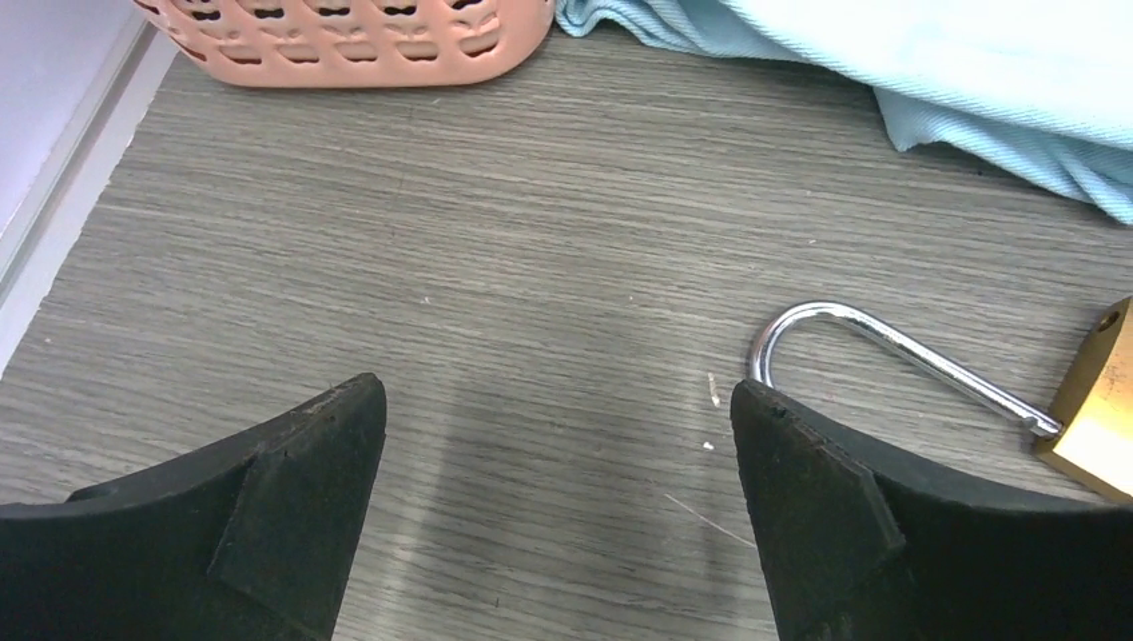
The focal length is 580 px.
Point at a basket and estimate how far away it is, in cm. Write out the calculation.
Location: (265, 43)
Endpoints: (177, 44), (540, 44)
Apparent span = 540 - 177 = 363 px
Physical span: about 13.4 cm
Distance from the camera = focal length * physical span / apparent span = 580 * 13.4 / 363 = 21.4 cm
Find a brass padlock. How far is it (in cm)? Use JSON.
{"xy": [1084, 430], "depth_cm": 15.8}
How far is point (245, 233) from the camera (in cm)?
22.1
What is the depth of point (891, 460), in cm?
9.2
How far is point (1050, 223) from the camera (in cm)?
19.5
